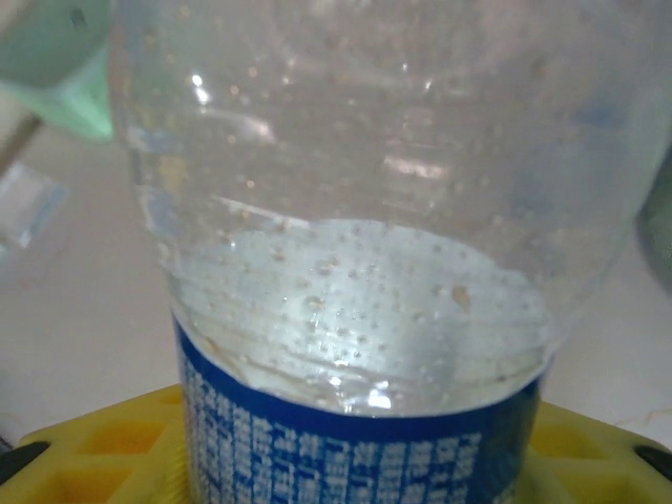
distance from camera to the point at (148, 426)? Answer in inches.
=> 2.8
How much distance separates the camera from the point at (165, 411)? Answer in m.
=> 0.077
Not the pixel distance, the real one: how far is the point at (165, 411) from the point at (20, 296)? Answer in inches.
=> 22.2
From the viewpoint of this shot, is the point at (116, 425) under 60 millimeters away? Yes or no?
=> no
